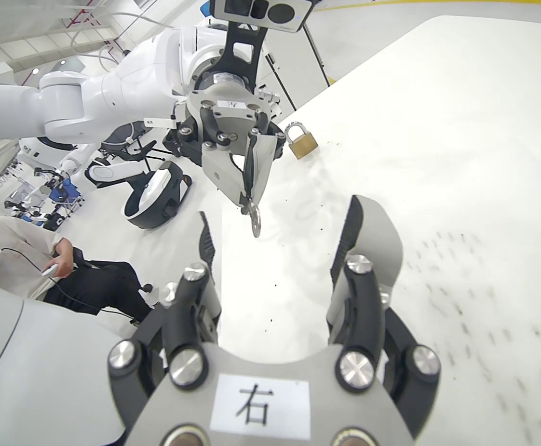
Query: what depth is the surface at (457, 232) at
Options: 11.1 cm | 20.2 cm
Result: 20.2 cm
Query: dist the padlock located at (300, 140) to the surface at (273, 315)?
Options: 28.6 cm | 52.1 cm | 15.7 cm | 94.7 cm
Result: 28.6 cm
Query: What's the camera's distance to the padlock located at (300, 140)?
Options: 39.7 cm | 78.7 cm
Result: 39.7 cm
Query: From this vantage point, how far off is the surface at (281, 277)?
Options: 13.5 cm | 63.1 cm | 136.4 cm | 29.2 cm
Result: 29.2 cm
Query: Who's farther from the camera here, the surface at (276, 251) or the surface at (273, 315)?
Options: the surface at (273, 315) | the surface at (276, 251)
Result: the surface at (276, 251)
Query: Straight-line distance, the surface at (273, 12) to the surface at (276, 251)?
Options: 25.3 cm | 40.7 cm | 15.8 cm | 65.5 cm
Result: 25.3 cm
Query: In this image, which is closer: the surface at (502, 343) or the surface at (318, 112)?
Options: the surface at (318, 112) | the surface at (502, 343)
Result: the surface at (502, 343)
